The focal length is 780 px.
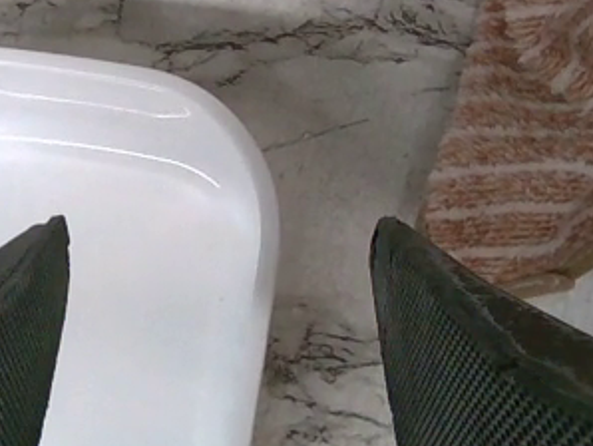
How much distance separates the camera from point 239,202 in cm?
28.3

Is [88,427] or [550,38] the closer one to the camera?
[550,38]

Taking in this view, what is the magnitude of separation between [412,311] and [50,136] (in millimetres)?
210

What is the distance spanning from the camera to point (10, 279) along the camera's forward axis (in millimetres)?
108

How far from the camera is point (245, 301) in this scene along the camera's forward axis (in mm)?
282

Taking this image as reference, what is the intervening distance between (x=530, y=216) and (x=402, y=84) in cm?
6.9

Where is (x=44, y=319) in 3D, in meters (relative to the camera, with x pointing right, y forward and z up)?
(-0.041, 0.127, -0.016)

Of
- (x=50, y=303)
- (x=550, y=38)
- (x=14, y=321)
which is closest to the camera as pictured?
(x=14, y=321)

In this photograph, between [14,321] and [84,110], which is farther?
[84,110]

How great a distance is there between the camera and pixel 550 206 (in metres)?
0.25

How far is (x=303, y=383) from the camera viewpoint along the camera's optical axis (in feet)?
0.92

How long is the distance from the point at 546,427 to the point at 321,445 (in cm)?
21.3

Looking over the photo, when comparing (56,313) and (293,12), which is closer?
(56,313)

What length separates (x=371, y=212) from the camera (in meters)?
0.28

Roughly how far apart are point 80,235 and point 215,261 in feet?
0.17

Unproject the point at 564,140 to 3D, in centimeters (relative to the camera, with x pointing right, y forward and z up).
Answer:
(8.5, 25.5, 2.7)

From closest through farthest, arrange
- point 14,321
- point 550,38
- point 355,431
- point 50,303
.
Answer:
point 14,321, point 50,303, point 550,38, point 355,431

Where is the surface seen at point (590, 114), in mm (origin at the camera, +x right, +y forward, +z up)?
(93, 254, 35)

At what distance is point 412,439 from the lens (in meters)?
0.12

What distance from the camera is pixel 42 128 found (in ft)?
0.96

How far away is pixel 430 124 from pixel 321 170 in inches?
1.68

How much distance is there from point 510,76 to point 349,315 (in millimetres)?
99

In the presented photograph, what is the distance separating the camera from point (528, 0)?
0.792 feet
